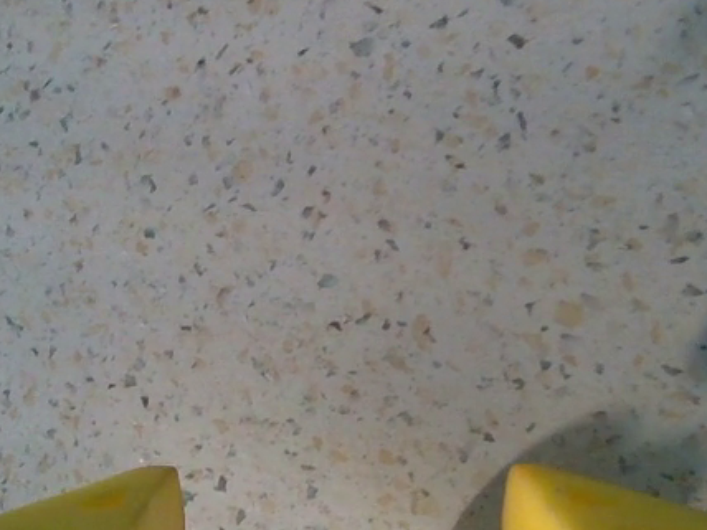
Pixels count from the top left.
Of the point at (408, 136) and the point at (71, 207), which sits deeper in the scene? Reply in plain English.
As for the point at (408, 136) and the point at (71, 207), the farther away is the point at (71, 207).
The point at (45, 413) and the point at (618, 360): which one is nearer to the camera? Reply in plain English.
Of the point at (45, 413) and the point at (618, 360), nearest the camera position is the point at (618, 360).
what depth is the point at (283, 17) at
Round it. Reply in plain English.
The distance from the camera to the point at (283, 17) is 0.12 m.
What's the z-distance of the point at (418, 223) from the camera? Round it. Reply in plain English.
The camera sees the point at (418, 223) at a depth of 0.11 m.
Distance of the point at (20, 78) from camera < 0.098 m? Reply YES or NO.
NO
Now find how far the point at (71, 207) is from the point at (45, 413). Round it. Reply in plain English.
The distance of the point at (45, 413) from the point at (71, 207) is about 0.05 m.
